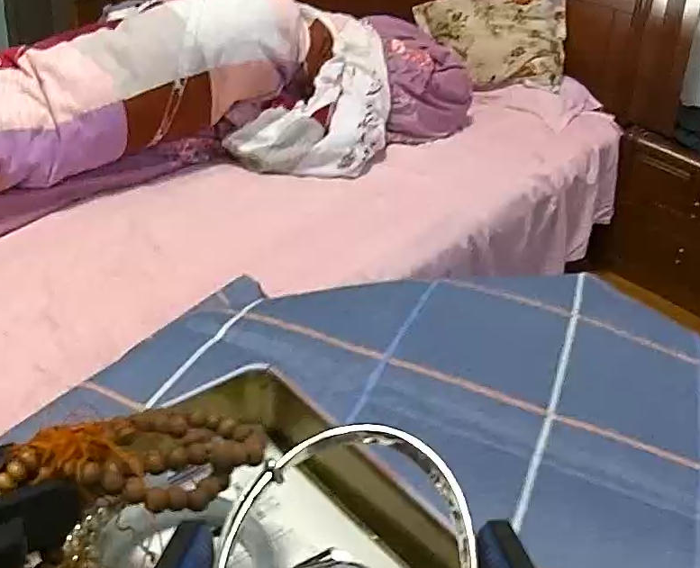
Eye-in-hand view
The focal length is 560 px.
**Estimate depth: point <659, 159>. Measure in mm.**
1373 millimeters

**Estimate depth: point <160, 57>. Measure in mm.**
810 millimeters

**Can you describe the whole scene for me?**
This looks like a bedroom, with a bed covered in a pink sheet and piled with a patchwork-style cover, a white and a purple cloth, and a floral pillow. In front of it is a surface covered with a blue checked cloth, holding a tray with brown beads and other small items. Dark wooden furniture stands behind and beside the bed.

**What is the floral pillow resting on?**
The floral pillow is resting on the bed with the pink sheet.

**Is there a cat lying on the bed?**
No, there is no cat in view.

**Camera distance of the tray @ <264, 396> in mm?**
238 millimeters

